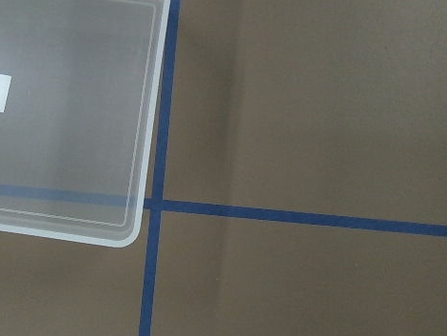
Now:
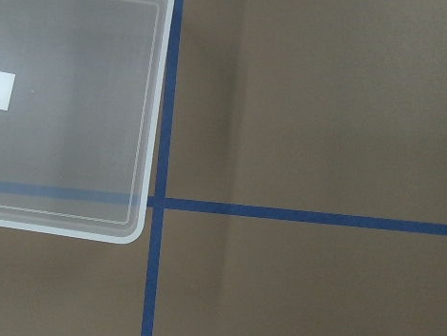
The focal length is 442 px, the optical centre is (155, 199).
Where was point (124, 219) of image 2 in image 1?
[121, 221]
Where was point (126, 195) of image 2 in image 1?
[123, 197]
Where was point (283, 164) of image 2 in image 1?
[281, 165]
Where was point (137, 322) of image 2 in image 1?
[134, 324]
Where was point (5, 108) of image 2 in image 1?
[1, 110]
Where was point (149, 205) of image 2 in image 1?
[146, 207]
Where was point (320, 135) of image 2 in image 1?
[318, 136]
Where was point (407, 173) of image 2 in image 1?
[405, 174]
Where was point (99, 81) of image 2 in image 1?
[96, 82]
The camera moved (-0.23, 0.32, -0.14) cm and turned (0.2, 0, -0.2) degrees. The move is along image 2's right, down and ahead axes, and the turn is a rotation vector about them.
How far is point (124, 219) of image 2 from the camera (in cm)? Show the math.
Same point in image 1: (121, 221)
Lens distortion: small
Without the rotation = (121, 221) rotated by (-0.2, 0, 0.2) degrees = (121, 222)
Shift in x = 121 − 124 = -3 px, too small to triangulate
Estimated depth ≈ 39.7 cm
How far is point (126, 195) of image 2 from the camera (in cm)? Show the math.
Same point in image 1: (123, 197)
Lens distortion: small
Without the rotation = (123, 197) rotated by (-0.2, 0, 0.2) degrees = (123, 198)
Shift in x = 123 − 126 = -3 px, too small to triangulate
Estimated depth ≈ 39.9 cm
